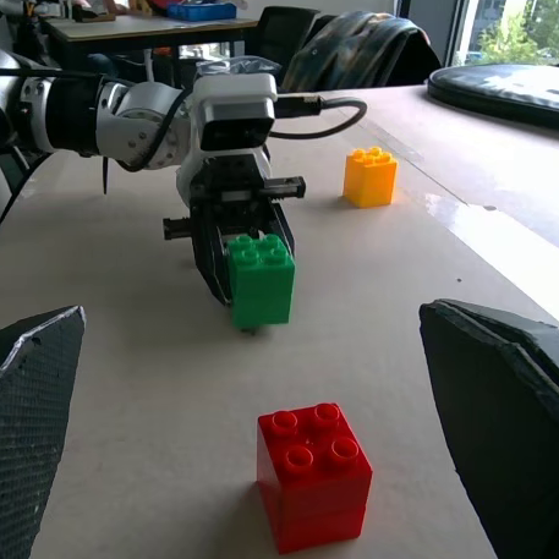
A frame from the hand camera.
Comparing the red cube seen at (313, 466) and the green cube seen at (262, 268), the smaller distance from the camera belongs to the red cube.
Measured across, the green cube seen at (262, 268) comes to 3.2 cm.
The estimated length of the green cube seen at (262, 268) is 4.5 cm.
